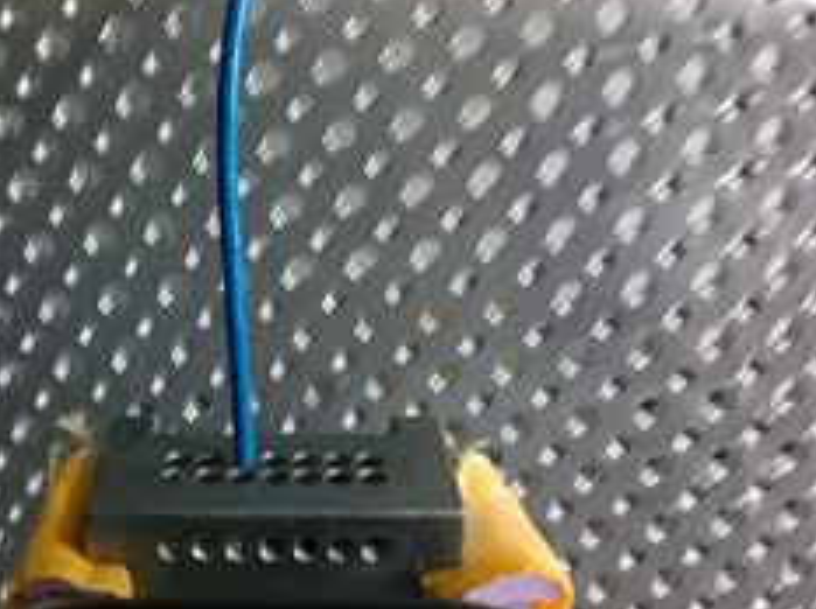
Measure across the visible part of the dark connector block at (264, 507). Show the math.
True span ~ 4.1 cm
Endpoints: (86, 503), (460, 512)
Apparent span = sqrt((460 - 86)**2 + (512 - 503)**2) = 374 px
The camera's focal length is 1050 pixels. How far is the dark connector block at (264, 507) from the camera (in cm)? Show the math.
Depth = focal length * true span / apparent span = 1050 * 4.1 / 374 = 11.5 cm
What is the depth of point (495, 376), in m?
0.329
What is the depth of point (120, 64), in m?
0.313
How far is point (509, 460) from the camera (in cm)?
33.7
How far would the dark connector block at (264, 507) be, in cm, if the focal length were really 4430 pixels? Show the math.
Depth = focal length * true span / apparent span = 4430 * 4.1 / 374 = 48.6 cm
